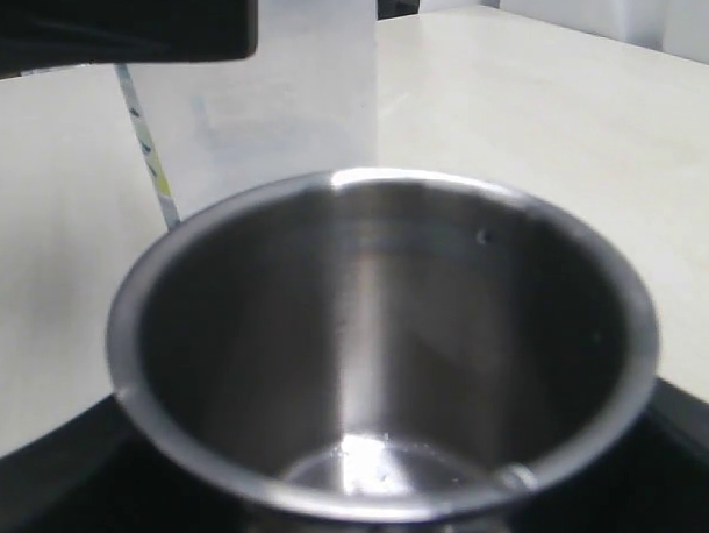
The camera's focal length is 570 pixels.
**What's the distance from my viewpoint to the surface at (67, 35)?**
11.6 cm.

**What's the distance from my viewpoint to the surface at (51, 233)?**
28.5 cm.

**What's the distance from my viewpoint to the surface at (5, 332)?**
22.5 cm.

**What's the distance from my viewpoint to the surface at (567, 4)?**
58.7 cm.

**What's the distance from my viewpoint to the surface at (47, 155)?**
36.3 cm.

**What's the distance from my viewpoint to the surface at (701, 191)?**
29.7 cm.

